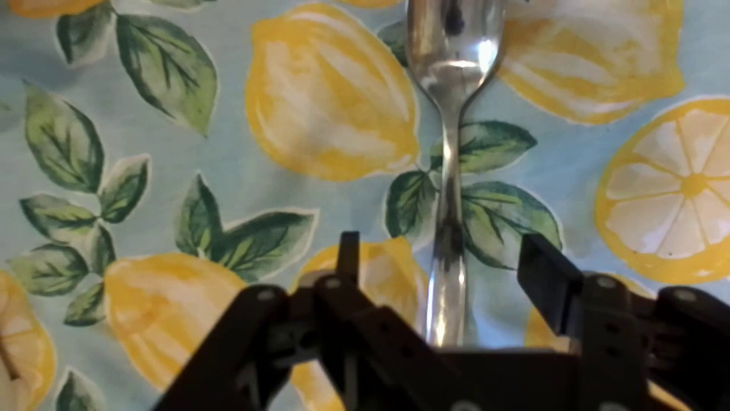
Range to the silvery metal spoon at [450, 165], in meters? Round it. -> Depth: 0.18 meters.
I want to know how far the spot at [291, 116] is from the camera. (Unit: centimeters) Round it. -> Looks like 18 centimeters.
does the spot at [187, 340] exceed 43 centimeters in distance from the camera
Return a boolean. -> false
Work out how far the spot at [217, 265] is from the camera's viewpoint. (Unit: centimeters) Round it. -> 19 centimeters from the camera.
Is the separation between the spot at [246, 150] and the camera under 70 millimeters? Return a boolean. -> false
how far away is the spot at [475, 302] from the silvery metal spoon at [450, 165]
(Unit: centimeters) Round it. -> 6 centimeters or so.
